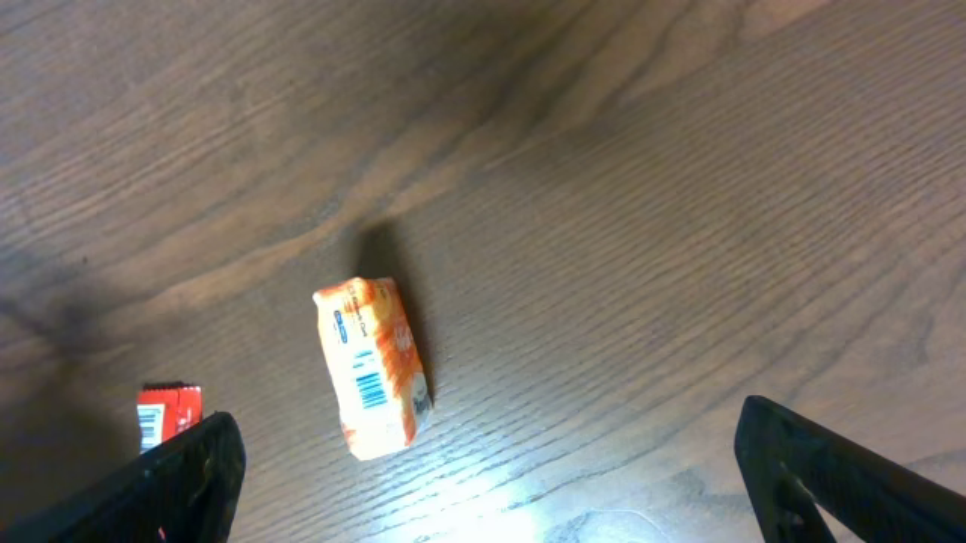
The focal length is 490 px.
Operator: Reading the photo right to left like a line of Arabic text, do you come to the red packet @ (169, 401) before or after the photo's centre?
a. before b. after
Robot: b
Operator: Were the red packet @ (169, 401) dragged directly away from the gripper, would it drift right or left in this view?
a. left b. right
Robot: a
